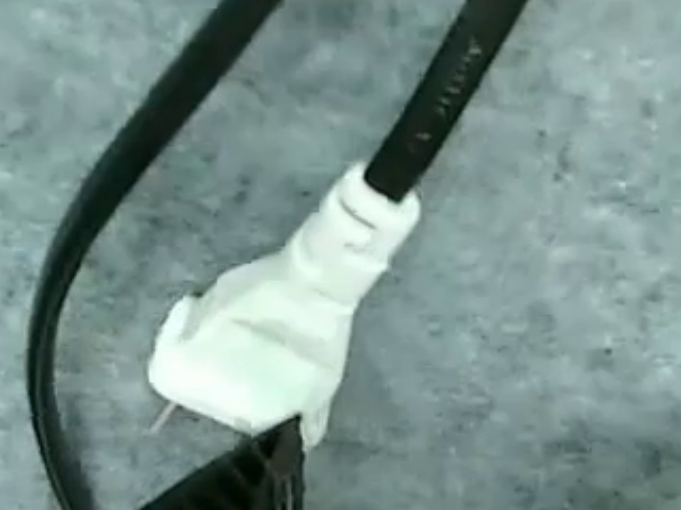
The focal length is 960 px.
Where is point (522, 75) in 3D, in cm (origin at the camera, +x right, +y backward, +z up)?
(2.0, -10.7, 2.0)

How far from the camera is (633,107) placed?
0.11m

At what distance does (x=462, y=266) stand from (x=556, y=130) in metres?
0.02

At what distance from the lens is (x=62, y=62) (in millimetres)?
112

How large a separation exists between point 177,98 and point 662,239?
0.197ft

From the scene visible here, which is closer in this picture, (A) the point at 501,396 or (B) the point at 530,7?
(B) the point at 530,7

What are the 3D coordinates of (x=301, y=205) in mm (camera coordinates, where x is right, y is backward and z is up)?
(-5, -119, 6)

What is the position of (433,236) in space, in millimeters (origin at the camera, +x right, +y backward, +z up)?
(11, -119, 2)

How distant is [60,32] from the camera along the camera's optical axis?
0.360 feet

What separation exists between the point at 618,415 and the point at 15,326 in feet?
0.28

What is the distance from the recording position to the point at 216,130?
4.50 inches

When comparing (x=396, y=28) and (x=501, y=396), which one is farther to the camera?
(x=501, y=396)

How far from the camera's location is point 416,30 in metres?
0.11

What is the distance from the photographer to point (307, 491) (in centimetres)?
14.6

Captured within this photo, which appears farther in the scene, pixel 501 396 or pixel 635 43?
pixel 501 396

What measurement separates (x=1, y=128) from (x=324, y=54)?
4.0 centimetres

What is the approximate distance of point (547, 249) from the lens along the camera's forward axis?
0.12m

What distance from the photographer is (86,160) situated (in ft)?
0.39

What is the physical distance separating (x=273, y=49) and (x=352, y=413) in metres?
0.05

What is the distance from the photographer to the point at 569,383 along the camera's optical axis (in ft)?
0.43
